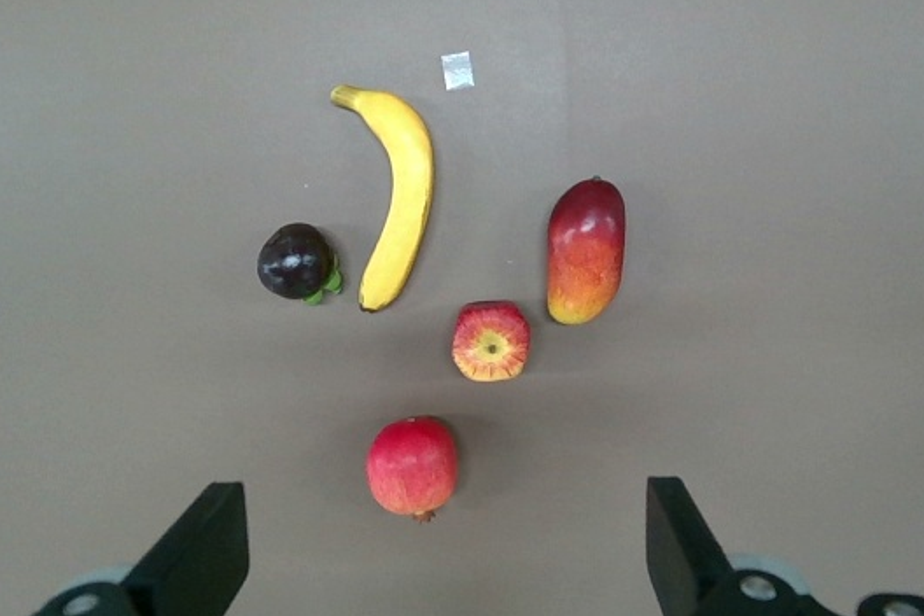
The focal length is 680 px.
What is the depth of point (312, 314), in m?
0.598
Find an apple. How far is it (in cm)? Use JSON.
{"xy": [494, 331], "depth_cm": 54.1}
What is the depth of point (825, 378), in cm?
60.5
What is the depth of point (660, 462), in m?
0.613
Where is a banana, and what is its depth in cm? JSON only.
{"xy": [389, 116], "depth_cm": 55.3}
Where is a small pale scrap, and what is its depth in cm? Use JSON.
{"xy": [455, 65], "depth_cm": 57.7}
